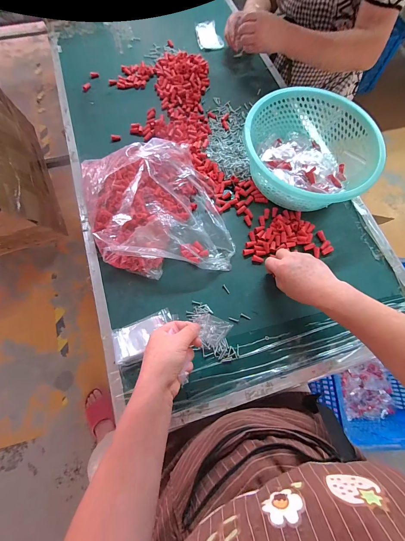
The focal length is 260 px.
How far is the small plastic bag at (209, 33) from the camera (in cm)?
77.6
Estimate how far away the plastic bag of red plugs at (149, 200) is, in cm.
52.2
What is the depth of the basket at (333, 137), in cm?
54.9
